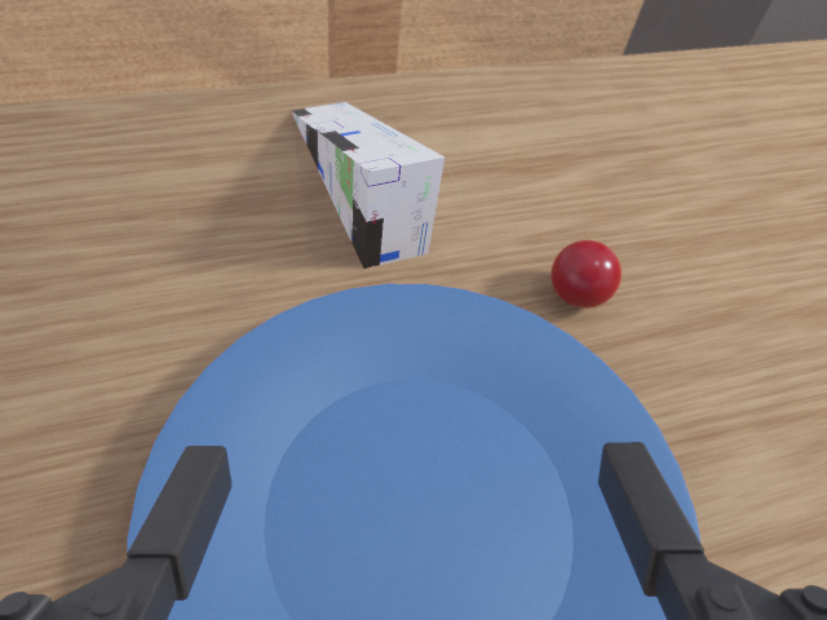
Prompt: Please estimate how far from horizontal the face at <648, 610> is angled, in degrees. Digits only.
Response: 18

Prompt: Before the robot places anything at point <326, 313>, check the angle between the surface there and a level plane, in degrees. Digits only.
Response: 18

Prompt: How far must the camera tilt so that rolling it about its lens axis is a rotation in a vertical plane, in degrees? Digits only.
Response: 53

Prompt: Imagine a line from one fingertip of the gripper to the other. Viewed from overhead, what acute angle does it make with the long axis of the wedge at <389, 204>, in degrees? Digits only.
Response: 68

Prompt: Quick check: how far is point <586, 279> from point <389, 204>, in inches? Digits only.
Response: 4.4

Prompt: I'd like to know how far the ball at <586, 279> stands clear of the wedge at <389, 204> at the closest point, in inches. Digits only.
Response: 2.8

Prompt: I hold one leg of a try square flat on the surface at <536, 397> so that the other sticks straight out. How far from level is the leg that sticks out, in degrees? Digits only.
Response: 71

